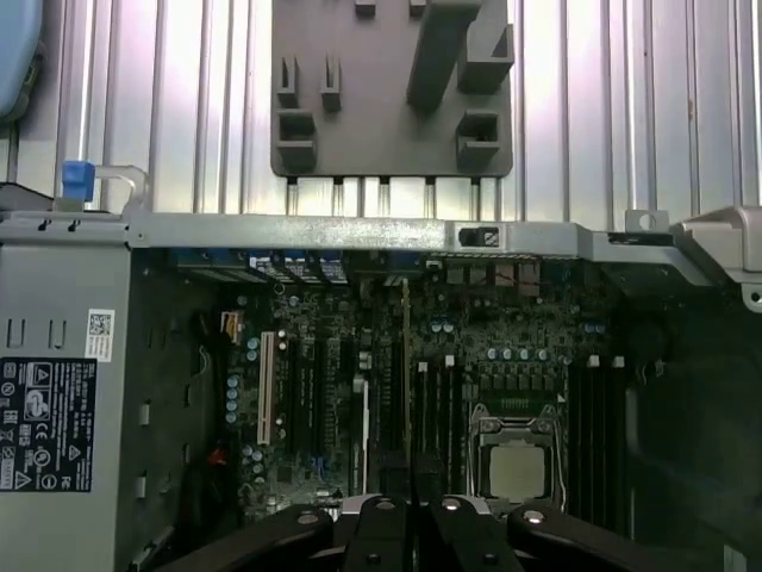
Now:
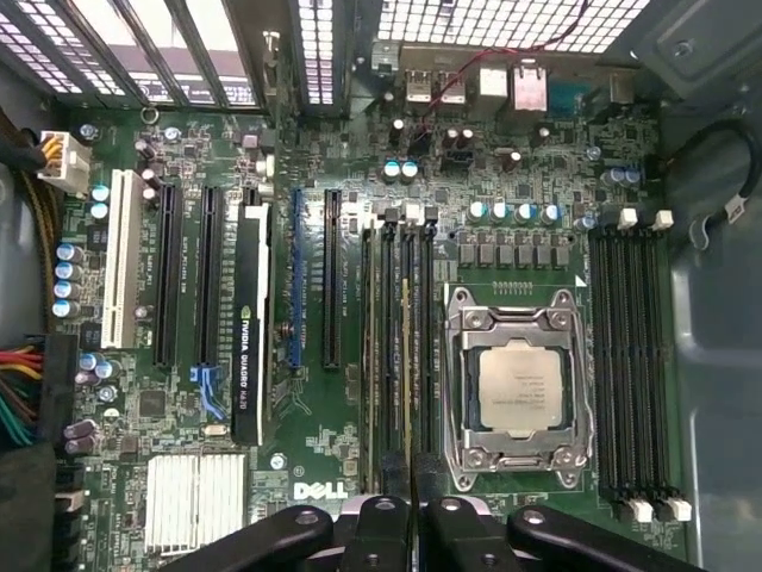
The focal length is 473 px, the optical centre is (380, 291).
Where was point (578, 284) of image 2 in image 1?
[559, 400]
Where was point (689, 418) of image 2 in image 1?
[631, 492]
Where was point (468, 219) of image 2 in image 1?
[486, 357]
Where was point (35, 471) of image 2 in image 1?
[231, 522]
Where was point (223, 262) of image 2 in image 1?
[326, 386]
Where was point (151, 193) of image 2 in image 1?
[284, 345]
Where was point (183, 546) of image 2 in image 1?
hidden
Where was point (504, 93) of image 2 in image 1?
[511, 283]
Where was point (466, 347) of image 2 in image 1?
[482, 444]
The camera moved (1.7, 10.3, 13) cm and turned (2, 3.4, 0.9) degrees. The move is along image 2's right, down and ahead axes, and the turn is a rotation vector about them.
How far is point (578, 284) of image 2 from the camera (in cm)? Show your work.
Match in image 1: (559, 400)
Lens distortion: small
Without the rotation = (559, 400) rotated by (-2, -3.4, -0.9) degrees = (531, 413)
Disparity in y = 413 − 284 = 129 px
Pixels from centre = 413 − 291 = 122 px
Depth = (focal length × move down − pixels from centre × move ahead) / disparity = (473 × 10.3 − 122 × 13) / 129 = (4871.9 − 1586) / 129 = 3285.9 / 129 = 25.5 cm
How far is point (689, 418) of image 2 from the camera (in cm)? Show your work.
Match in image 1: (631, 492)
Lens distortion: small
Without the rotation = (631, 492) rotated by (-2, -3.4, -0.9) degrees = (603, 502)
Disparity in x = 603 − 689 = -86 px
Pixels from centre = 603 − 380 = 223 px
Depth = (focal length × move right − pixels from centre × move ahead) / disparity = (473 × 1.7 − 223 × 13) / (-86) = (804.1 − 2899) / (-86) = -2094.9 / (-86) = 24.4 cm
